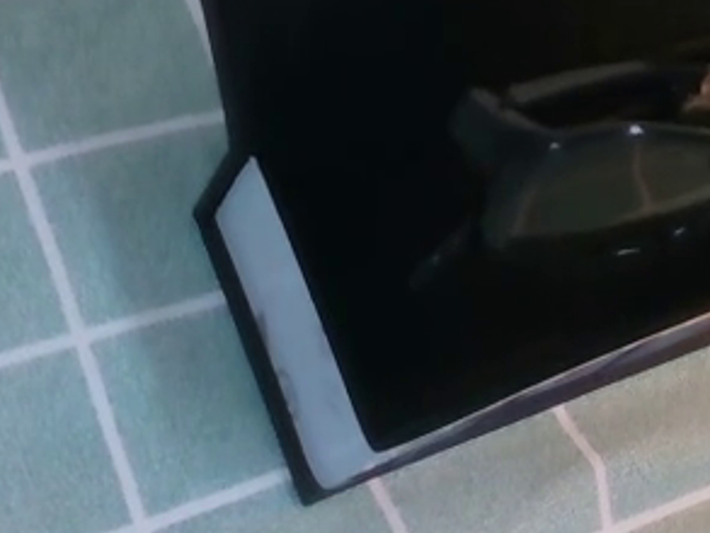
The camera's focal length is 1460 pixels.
the case near x=277, y=342 depth from viewpoint (m):
0.305
deeper of the surface at x=682, y=391 and the surface at x=422, y=403:
surface at x=682, y=391
estimated depth of the surface at x=209, y=250 (m):
0.319
spatial distance the surface at x=245, y=272 to the surface at x=132, y=311 (m):
0.025
